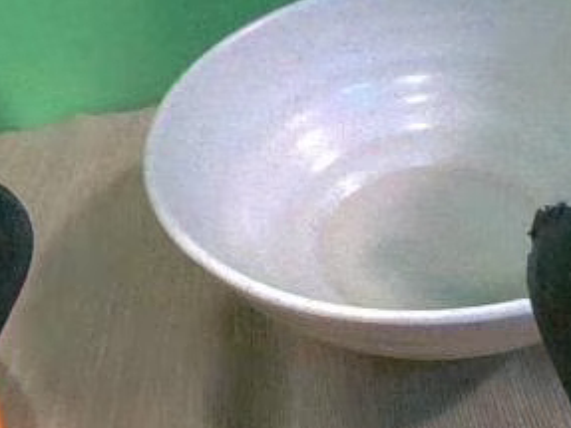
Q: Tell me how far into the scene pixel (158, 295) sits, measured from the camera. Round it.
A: roughly 28 cm
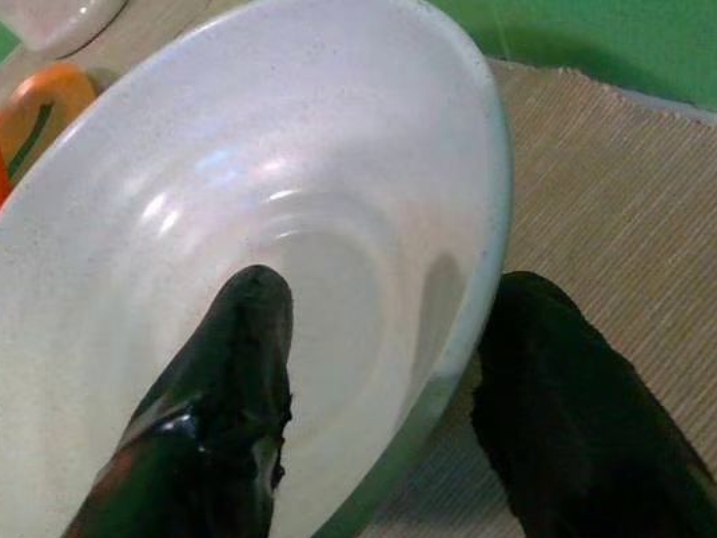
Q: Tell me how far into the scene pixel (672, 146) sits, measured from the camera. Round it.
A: roughly 13 cm
